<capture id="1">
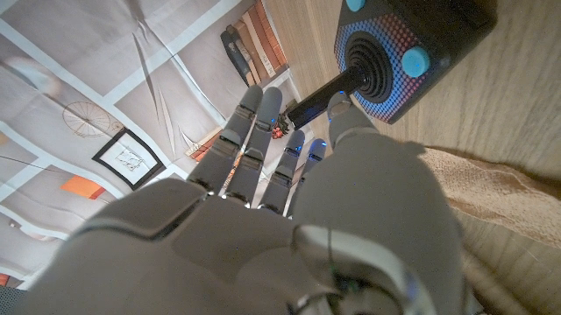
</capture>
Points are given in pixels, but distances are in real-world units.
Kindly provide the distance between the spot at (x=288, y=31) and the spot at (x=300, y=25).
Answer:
About 6.2 centimeters.
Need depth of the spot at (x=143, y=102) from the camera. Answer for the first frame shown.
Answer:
About 39.5 centimeters.
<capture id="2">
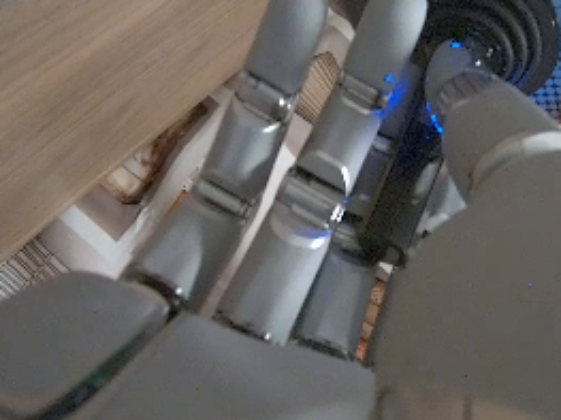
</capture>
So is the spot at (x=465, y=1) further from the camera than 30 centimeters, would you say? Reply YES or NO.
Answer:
NO.
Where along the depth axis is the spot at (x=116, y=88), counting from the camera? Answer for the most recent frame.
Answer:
About 41.6 centimeters.
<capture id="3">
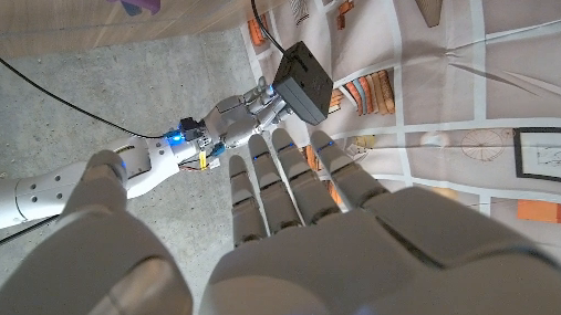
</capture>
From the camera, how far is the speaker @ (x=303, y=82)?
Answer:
About 36.4 centimeters.
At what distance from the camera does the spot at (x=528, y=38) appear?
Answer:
About 49.8 centimeters.
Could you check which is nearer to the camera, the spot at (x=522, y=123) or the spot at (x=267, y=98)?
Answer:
The spot at (x=267, y=98).
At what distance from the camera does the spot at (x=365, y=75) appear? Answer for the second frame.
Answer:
About 12.4 centimeters.
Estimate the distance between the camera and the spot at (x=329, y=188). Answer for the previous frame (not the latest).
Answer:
About 12.2 centimeters.
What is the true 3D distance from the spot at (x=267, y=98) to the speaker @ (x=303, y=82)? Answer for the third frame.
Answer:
About 9.6 centimeters.
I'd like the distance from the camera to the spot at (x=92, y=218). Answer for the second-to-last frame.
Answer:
About 53.5 centimeters.
